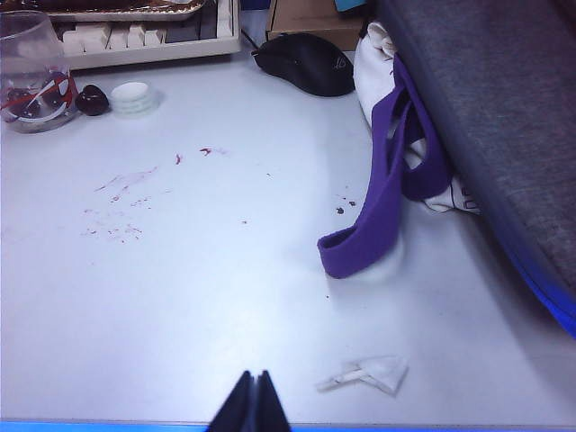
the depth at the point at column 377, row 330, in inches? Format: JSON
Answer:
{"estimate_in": 9.0}
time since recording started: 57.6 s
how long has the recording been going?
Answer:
57.6 seconds
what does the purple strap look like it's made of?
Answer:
some kind of fabric
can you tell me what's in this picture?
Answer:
a white tabletop with some dark reddish smudges, a purple strap on white cloth, a crumpled white scrap, a black computer mouse, a clear cup, part of a keyboard and a big grey fabric item on the right.
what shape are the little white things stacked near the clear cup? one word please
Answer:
round
